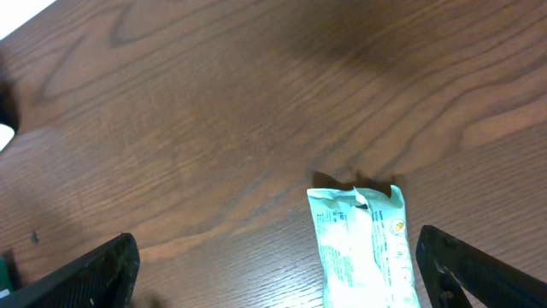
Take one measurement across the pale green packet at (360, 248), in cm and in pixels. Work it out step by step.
Real size ≈ 6.9 cm
Edges: (320, 254), (408, 242)
Size in pixels = √((408 - 320)² + (254 - 242)²) = 89 px
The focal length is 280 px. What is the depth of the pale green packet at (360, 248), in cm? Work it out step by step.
Depth = focal length · real size / size in pixels = 280 · 6.9 / 89 = 21.7 cm
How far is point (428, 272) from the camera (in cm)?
8.4
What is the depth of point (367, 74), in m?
0.244
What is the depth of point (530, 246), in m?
0.209
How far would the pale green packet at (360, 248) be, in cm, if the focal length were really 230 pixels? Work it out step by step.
Depth = focal length · real size / size in pixels = 230 · 6.9 / 89 = 17.8 cm
